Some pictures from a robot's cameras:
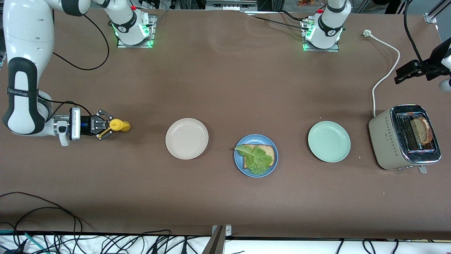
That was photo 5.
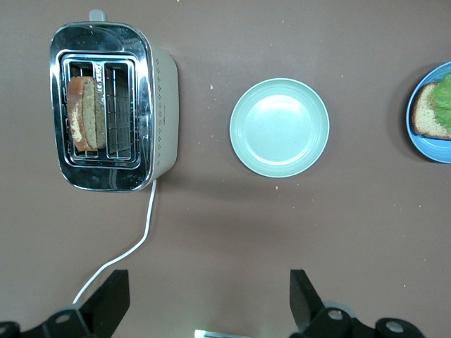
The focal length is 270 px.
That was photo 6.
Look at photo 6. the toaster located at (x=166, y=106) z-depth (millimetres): 466
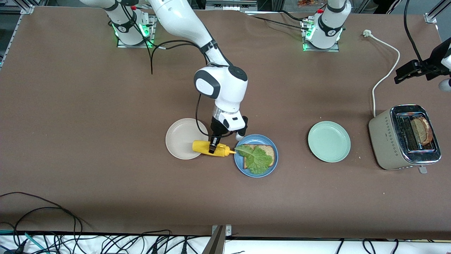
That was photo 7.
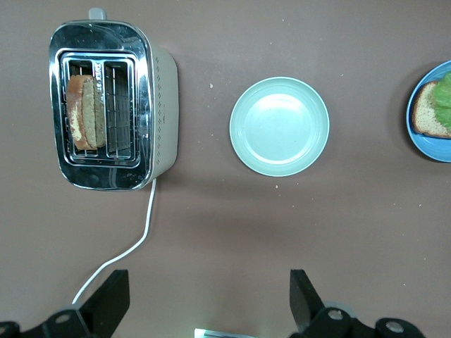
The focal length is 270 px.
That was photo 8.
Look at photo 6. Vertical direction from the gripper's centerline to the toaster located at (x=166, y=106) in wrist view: up
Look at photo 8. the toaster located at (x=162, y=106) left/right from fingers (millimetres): 96 to the left
